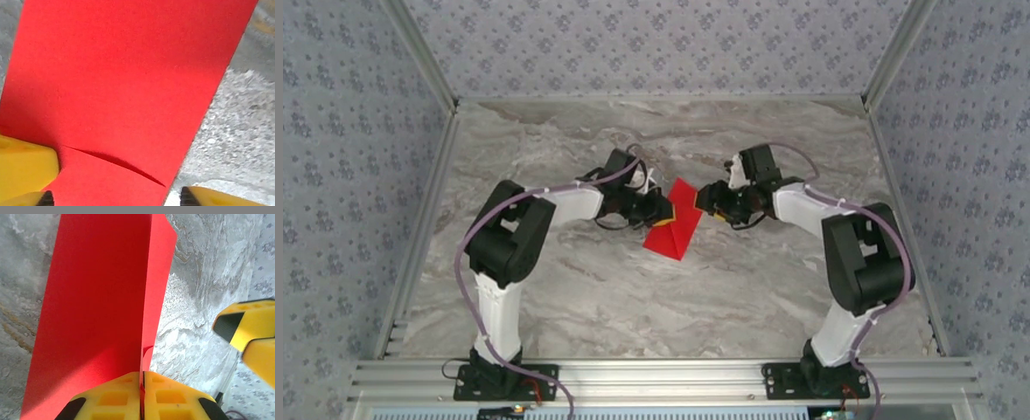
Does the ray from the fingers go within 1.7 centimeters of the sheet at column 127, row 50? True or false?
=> false
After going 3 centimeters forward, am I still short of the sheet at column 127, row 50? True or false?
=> true
